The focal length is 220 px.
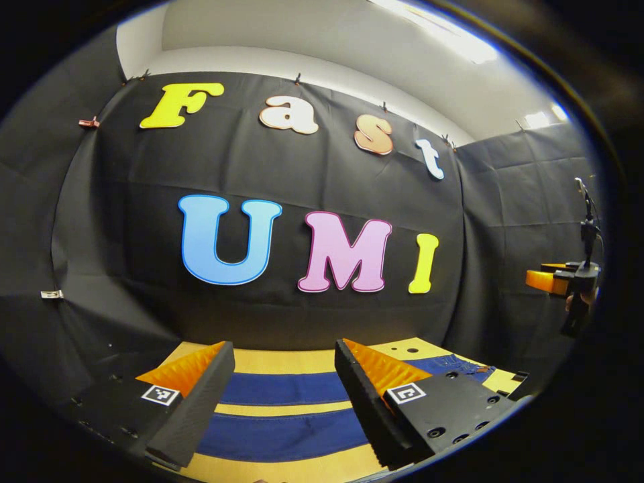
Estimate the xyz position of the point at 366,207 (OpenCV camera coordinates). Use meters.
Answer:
(0.172, -0.145, 0.796)

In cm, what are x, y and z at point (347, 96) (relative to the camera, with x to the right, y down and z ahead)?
(16.3, -79.3, 81.5)

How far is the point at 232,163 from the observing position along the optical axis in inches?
24.14

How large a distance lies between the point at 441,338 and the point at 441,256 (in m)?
0.530

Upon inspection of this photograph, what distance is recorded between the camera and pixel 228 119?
605 mm

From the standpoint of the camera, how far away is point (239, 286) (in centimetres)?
63.4

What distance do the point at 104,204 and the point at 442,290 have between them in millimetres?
1518

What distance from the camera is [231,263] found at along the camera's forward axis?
0.617m

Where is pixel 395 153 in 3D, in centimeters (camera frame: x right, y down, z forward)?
(35.4, -45.1, 87.8)

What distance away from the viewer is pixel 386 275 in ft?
2.703

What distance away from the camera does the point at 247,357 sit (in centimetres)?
63.8

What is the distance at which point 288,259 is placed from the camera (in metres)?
0.687

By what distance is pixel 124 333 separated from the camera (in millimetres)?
455

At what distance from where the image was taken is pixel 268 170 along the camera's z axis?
0.665 m

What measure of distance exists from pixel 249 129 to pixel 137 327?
92.2cm

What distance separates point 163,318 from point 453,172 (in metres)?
1.653

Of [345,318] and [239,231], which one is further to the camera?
[345,318]

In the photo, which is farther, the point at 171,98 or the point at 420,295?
the point at 420,295

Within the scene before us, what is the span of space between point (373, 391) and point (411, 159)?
1.077 metres

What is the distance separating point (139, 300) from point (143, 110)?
848 millimetres

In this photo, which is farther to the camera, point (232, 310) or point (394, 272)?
point (394, 272)
